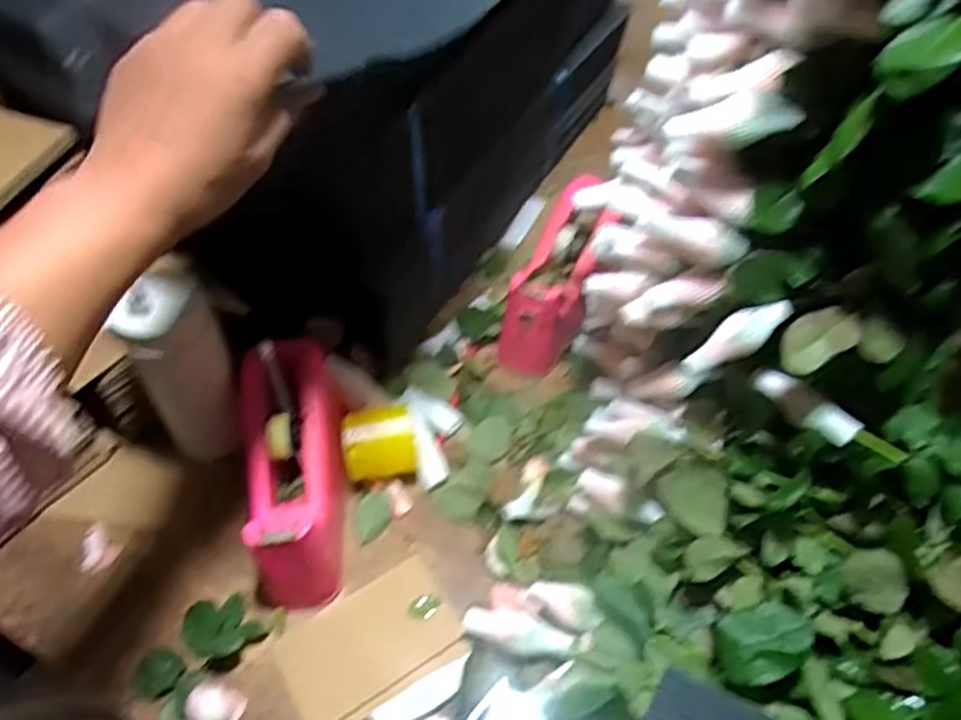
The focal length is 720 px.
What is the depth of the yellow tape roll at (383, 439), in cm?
64.0
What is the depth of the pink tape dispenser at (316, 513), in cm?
59.9
